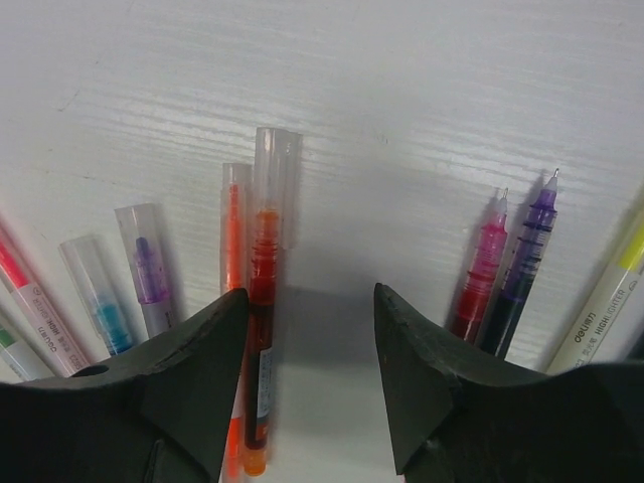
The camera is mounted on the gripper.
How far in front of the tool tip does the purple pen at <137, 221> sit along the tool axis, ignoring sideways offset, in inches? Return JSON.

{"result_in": 1.0}

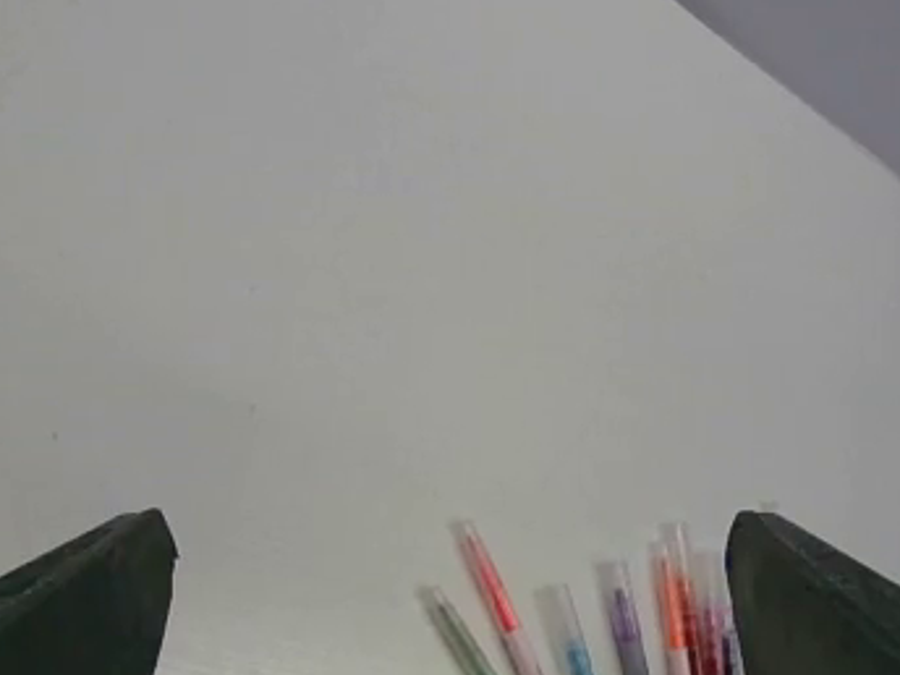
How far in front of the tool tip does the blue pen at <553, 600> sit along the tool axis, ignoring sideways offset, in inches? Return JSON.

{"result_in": 6.0}

